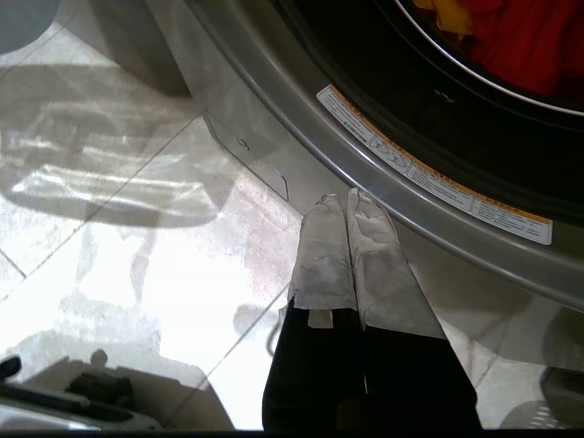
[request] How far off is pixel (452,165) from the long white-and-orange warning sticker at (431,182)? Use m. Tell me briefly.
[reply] About 0.037 m apart.
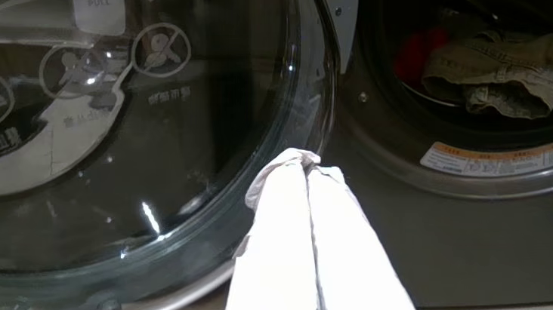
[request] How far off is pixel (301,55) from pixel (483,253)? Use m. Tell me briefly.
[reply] About 0.509 m apart.
